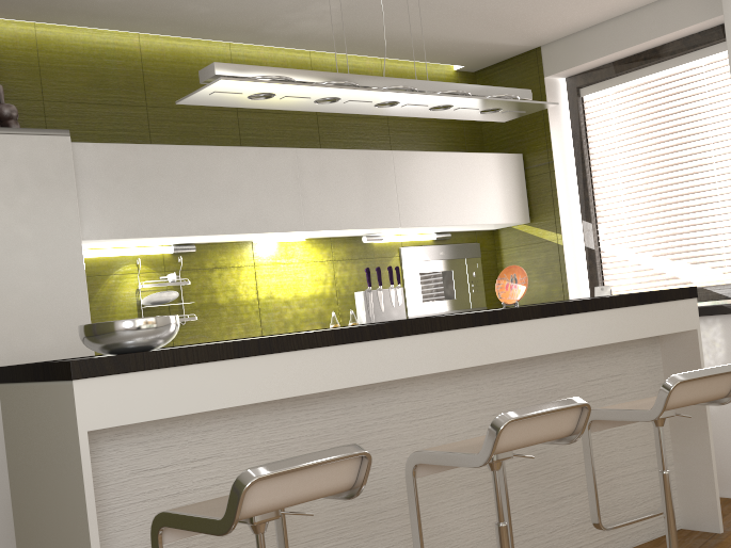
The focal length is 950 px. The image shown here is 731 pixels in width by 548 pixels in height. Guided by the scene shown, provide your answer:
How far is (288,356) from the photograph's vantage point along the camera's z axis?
2.95 metres

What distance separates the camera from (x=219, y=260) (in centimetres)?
491

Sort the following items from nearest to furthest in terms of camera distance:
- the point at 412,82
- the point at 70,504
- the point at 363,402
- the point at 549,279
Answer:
the point at 70,504 < the point at 363,402 < the point at 412,82 < the point at 549,279

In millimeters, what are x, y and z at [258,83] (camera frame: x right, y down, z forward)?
(-360, -642, 3222)

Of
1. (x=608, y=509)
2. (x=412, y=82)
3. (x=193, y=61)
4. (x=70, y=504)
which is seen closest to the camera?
(x=70, y=504)

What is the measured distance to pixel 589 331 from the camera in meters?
3.85

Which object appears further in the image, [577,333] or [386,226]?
[386,226]

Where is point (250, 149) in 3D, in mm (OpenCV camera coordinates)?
(-569, -613, 4699)

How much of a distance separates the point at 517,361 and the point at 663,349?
3.23 ft

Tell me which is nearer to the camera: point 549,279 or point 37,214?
point 37,214

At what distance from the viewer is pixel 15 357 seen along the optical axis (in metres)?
3.76

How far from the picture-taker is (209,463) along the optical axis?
117 inches

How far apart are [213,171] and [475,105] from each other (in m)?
1.34

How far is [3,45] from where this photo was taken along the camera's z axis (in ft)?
14.2

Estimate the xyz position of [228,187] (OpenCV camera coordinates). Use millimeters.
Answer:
(-662, -420, 4602)

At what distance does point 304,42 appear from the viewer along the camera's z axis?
513 centimetres

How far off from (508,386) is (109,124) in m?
2.31

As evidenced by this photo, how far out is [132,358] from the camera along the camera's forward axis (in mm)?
2628

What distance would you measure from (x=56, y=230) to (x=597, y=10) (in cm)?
308

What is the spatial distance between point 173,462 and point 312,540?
0.59 meters

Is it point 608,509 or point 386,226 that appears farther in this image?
point 386,226

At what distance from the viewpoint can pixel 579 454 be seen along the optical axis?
13.3ft

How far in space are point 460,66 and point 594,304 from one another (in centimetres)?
263
